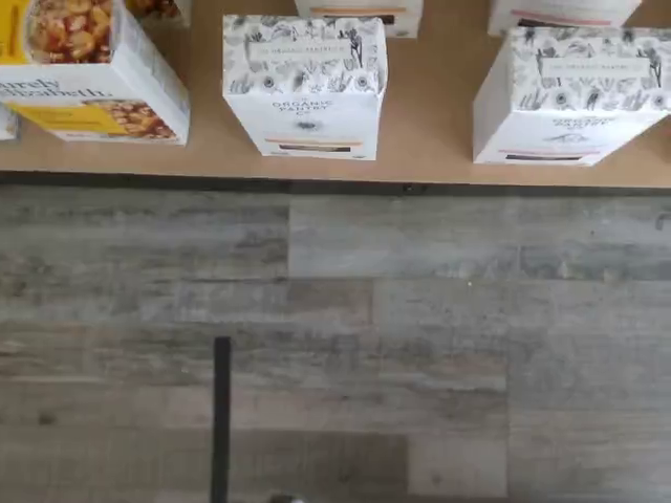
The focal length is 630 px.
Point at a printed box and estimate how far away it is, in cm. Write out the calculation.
Location: (306, 79)
Opposite edges: (223, 86), (385, 89)
Size in the image = √((385 − 223)² + (89 − 86)²) = 162 px
Real size ≈ 12.2 cm
Depth = focal length × real size ÷ size in the image = 630 × 12.2 ÷ 162 = 47.4 cm
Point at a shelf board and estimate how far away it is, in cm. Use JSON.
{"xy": [438, 70], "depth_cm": 66.4}
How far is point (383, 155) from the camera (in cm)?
65.7
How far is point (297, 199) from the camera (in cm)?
73.1
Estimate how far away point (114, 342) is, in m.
0.721
